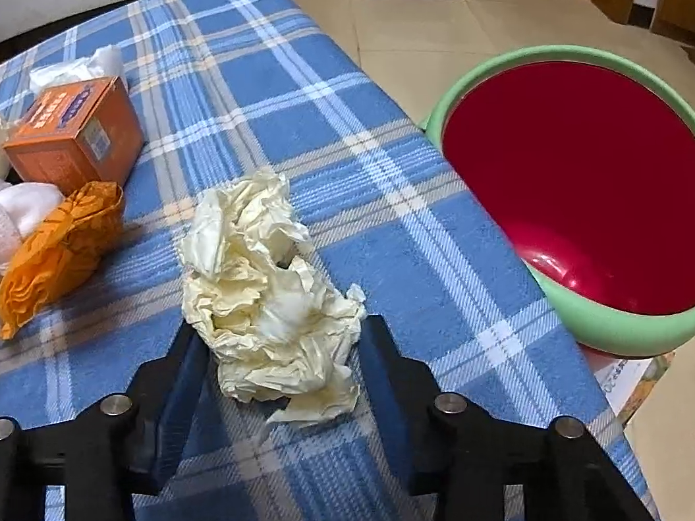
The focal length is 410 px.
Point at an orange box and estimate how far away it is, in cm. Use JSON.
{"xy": [72, 139], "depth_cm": 14.6}
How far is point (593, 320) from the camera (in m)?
0.140
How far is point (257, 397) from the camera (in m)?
0.110
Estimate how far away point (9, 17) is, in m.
1.550
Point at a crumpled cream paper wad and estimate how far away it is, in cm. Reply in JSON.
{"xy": [270, 291], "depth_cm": 10.3}
